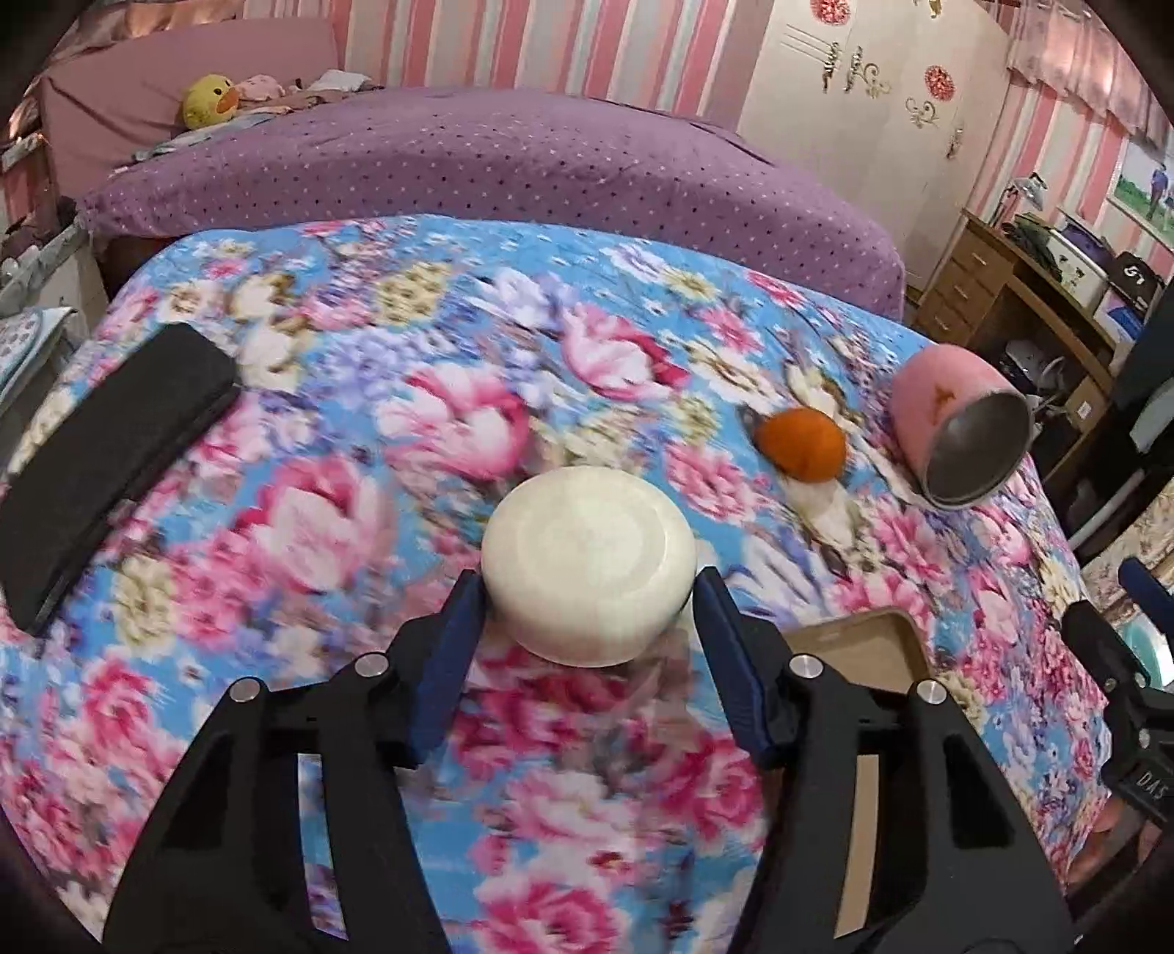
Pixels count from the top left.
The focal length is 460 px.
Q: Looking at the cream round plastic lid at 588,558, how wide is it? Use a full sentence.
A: Width-wise, the cream round plastic lid at 588,558 comes in at 5.6 cm.
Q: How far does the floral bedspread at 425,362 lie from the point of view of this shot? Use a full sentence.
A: The scene depth at the floral bedspread at 425,362 is 17.2 cm.
